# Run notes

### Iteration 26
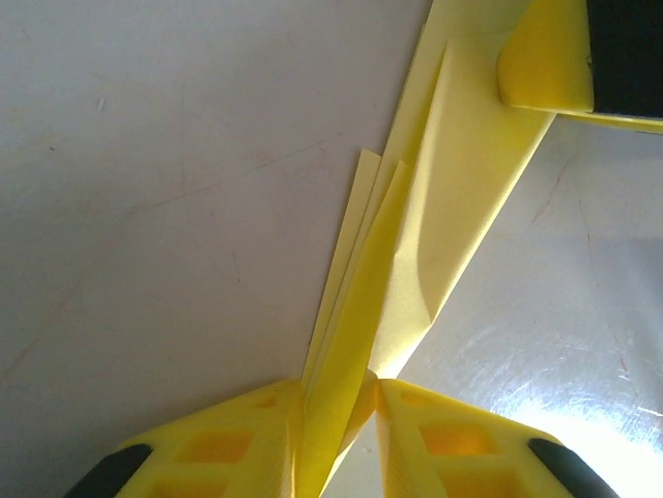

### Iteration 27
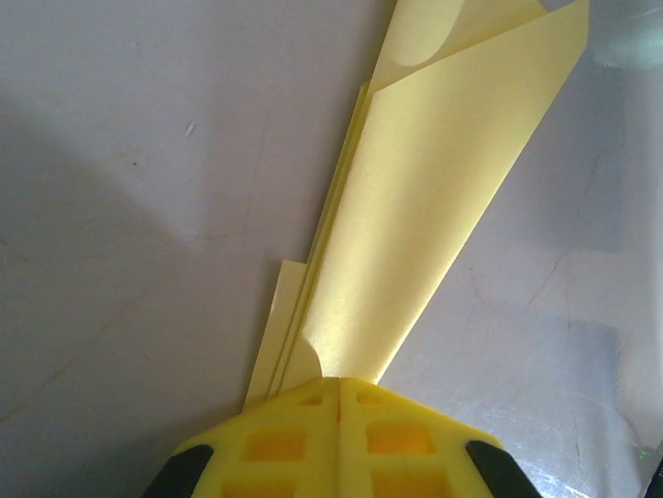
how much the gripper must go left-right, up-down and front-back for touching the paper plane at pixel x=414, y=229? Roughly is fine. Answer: Travel 2 cm to the right, 3 cm up and 3 cm forward.
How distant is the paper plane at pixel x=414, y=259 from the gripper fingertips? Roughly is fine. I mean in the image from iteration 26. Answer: I estimate 4 cm.
